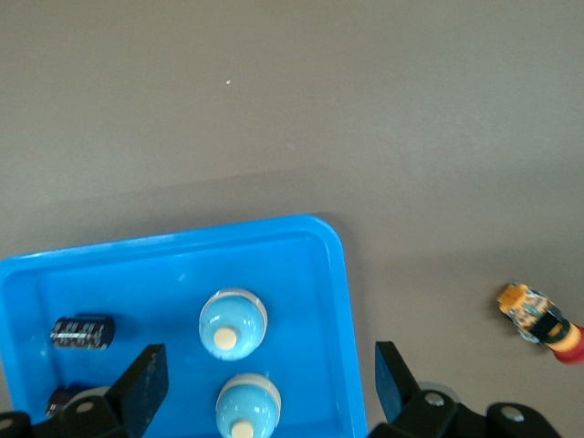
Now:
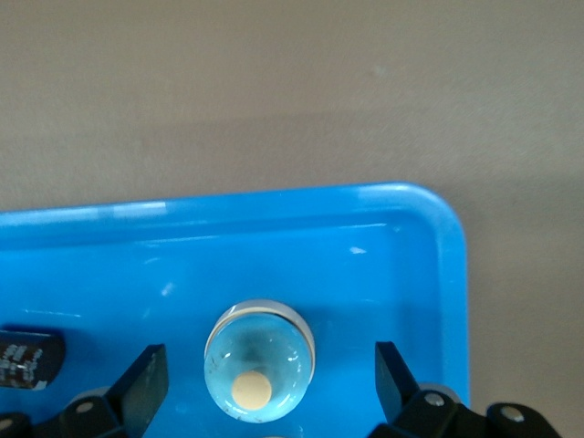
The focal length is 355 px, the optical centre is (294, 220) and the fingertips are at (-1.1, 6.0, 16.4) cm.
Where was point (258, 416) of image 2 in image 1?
[231, 355]
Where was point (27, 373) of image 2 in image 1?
[97, 339]
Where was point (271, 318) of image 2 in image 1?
[236, 298]
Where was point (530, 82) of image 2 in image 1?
[385, 147]
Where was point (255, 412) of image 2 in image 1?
[227, 353]
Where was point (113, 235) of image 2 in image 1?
[141, 254]
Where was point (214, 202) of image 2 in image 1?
[198, 233]
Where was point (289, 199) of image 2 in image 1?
[239, 229]
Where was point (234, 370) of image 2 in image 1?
[215, 328]
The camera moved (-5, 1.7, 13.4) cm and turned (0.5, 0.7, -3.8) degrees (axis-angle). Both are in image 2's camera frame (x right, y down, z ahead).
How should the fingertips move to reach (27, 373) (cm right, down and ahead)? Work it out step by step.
Match in image 1: (97, 339)
Lens distortion: small
Corrected for the turn = (97, 339) rotated by (-0.5, -0.7, 3.8) degrees = (83, 330)
Disparity in x = 83 - 27 = 56 px
Pixels from centre = 83 - 294 = -211 px
Depth = (focal length * move right - pixels from centre * move ahead) / disparity = (355 * (-5) - (-211) * 13.4) / 56 = (-1775 - (-2827.4)) / 56 = 1052.4 / 56 = 18.8 cm
Right of the camera ~ -14.3 cm
Down from the camera ~ 8.2 cm
Offset = (right, down, depth) - fingertips = (-14.3, 8.2, 18.8) - (-1.1, 6.0, 16.4) = (-13.2, 2.2, 2.4) cm
Between the fingers? no
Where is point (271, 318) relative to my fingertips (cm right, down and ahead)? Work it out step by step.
Match in image 1: (236, 298)
Lens distortion: small
Corrected for the turn = (236, 298) rotated by (-0.5, -0.7, 3.8) degrees = (226, 297)
Disparity in x = 226 - 271 = -45 px
Pixels from centre = 226 - 294 = -68 px
Depth = (focal length * move right - pixels from centre * move ahead) / disparity = (355 * (-5) - (-68) * 13.4) / (-45) = (-1775 - (-911.2)) / (-45) = -863.8 / (-45) = 19.2 cm
Right of the camera = (x - centre x) * depth / focal length = (271 - 294) * 19.2 / 355 = -1.2 cm
Down from the camera = (y - centre y) * depth / focal length = (318 - 220) * 19.2 / 355 = 5.3 cm
Offset = (right, down, depth) - fingertips = (-1.2, 5.3, 19.2) - (-1.1, 6.0, 16.4) = (-0.1, -0.7, 2.8) cm
Between the fingers? no
